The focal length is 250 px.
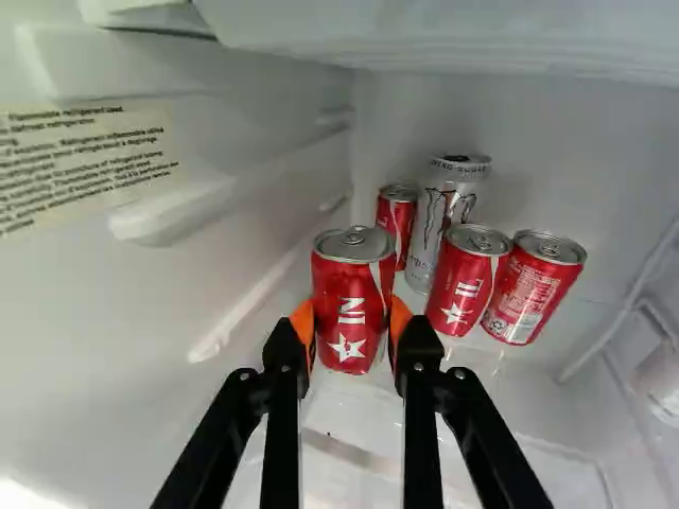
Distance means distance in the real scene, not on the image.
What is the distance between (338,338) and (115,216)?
145 mm

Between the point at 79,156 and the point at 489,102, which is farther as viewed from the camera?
the point at 489,102

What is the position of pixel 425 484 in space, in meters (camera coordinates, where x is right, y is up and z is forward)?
(0.024, -0.071, 0.081)

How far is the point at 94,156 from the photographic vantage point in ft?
0.38

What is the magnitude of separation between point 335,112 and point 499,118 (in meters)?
0.18

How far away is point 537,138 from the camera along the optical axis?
0.28 m

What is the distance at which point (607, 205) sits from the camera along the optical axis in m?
0.28

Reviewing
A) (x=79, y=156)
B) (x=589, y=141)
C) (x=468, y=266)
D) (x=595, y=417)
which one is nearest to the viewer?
(x=79, y=156)

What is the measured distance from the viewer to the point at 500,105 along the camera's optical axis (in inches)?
10.69

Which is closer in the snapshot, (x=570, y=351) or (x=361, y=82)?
(x=361, y=82)

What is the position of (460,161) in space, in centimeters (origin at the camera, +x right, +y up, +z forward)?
(10.2, 9.6, 23.3)

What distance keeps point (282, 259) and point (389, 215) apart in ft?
0.43

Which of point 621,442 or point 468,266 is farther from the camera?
point 621,442

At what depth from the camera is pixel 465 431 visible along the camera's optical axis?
0.364ft

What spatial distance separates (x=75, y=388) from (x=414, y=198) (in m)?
0.30

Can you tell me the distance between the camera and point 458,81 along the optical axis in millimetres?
274

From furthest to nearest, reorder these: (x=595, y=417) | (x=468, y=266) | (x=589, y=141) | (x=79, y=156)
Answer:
(x=595, y=417) > (x=589, y=141) > (x=468, y=266) > (x=79, y=156)

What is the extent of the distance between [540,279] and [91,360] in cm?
30.2

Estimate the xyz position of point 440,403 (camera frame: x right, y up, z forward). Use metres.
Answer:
(0.042, -0.064, 0.118)

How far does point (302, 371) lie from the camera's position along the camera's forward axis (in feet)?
0.43

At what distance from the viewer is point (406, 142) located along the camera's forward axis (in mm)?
315

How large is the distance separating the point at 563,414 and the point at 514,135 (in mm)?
371

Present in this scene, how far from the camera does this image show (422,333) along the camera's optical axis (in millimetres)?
148
